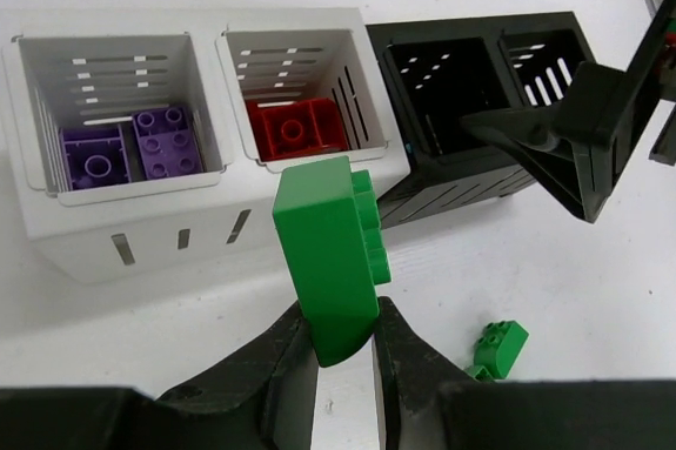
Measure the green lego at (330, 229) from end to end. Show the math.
Real size ≈ 5.1 cm
Endpoints: (312, 164), (362, 346)
Size in the image = sqrt((362 - 312)^2 + (346 - 164)^2) = 189 px
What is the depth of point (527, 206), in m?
0.46
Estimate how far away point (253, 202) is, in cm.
23.1
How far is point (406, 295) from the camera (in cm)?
39.1
